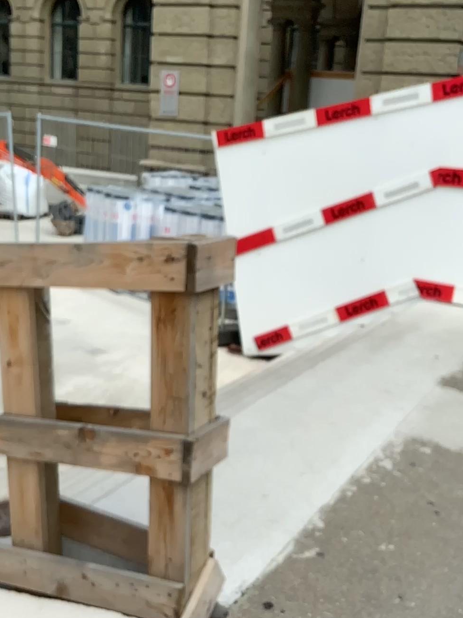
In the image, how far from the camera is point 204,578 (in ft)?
7.19

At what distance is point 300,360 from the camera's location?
459 centimetres

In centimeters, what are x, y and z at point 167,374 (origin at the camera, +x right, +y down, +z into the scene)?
(-17, 17, 204)

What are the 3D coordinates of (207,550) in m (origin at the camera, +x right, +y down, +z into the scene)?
(-0.07, 0.70, 2.22)

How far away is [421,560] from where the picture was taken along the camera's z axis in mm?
2581

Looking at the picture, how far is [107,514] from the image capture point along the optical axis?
7.97 feet

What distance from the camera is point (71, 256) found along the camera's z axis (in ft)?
6.72

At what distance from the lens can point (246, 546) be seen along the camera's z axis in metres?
2.58

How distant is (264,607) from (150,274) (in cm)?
107

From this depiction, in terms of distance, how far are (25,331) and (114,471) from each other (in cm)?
48

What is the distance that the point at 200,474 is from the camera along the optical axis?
6.84ft

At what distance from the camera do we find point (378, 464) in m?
3.31

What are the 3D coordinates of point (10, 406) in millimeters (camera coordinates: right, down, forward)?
(-666, 296, 2328)

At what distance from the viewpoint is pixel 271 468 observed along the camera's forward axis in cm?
318
